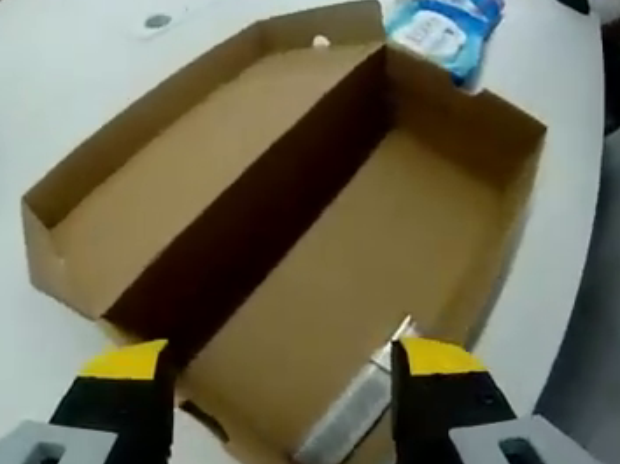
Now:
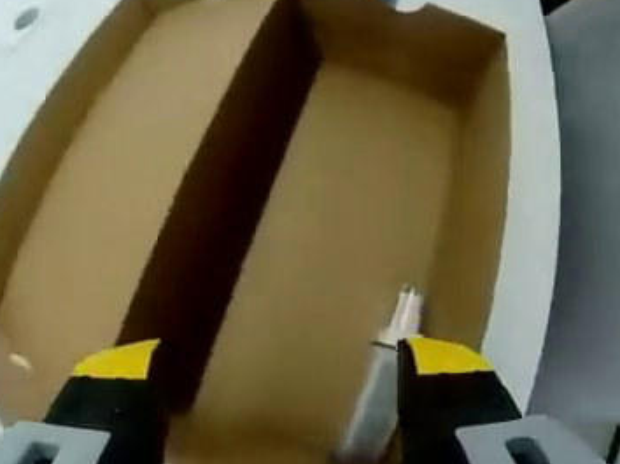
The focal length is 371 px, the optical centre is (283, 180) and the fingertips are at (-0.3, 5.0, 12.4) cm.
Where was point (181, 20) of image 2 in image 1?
[286, 60]
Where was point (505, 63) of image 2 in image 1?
[540, 152]
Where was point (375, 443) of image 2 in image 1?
[334, 452]
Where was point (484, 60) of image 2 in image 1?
[525, 148]
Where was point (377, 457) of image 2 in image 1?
out of view
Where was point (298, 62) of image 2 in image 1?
[369, 123]
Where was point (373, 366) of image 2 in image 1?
[356, 380]
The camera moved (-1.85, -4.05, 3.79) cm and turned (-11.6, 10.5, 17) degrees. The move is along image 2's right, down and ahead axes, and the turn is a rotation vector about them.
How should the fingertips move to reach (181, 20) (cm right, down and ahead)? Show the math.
Same point in image 1: (286, 60)
Lens distortion: too large to triangulate
Estimated depth ≈ 27.1 cm
Right of the camera ≈ -8.2 cm
Down from the camera ≈ -13.0 cm
From the fingertips = (right, down, depth) - fingertips = (-8.2, -13.0, 27.1) - (-0.3, 5.0, 12.4) = (-7.9, -18.0, 14.7) cm
Between the fingers? no
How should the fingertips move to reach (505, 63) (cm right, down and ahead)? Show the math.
Same point in image 1: (540, 152)
Lens distortion: too large to triangulate
Estimated depth ≈ 19.6 cm
Right of the camera ≈ 14.1 cm
Down from the camera ≈ -7.4 cm
From the fingertips = (right, down, depth) - fingertips = (14.1, -7.4, 19.6) - (-0.3, 5.0, 12.4) = (14.4, -12.4, 7.2) cm
Between the fingers? no
